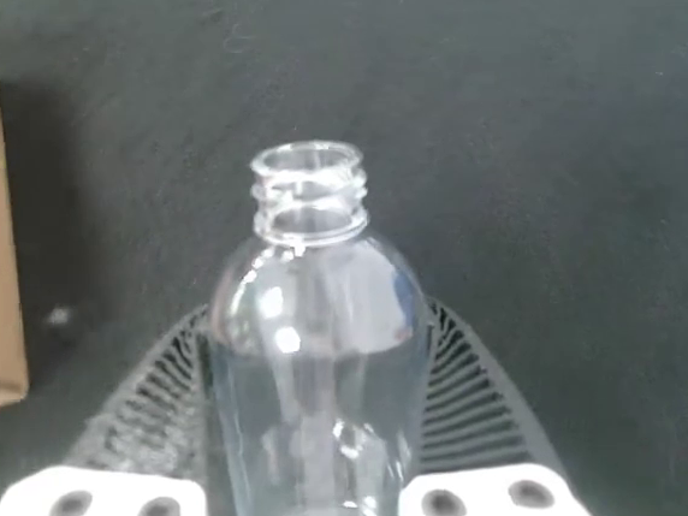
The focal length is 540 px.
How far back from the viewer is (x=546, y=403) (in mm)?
198

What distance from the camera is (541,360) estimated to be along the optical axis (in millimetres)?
203

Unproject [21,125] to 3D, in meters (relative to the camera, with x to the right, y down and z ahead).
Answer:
(-0.142, -0.058, 0.238)

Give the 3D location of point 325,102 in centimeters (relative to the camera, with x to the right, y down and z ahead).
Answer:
(-0.8, -6.9, 23.9)

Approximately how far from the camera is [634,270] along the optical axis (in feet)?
0.705

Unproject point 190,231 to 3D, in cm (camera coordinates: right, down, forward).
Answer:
(-6.2, -1.1, 21.9)

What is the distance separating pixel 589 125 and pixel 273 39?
146mm

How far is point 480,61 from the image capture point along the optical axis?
9.64 inches

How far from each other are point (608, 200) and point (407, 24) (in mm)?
119

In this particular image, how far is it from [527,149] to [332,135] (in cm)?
8.3

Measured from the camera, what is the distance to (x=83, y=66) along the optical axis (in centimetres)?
24.7

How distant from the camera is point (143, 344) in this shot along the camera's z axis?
0.205m

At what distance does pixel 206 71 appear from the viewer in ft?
0.804

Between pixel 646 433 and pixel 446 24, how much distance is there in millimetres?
188

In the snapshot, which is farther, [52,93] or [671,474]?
[52,93]

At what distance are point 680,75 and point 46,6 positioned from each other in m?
0.298

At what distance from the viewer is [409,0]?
257 millimetres

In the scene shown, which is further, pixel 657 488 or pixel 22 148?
pixel 22 148

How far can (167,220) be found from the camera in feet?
0.725

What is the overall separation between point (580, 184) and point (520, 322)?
6.6cm

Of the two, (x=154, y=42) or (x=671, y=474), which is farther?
(x=154, y=42)
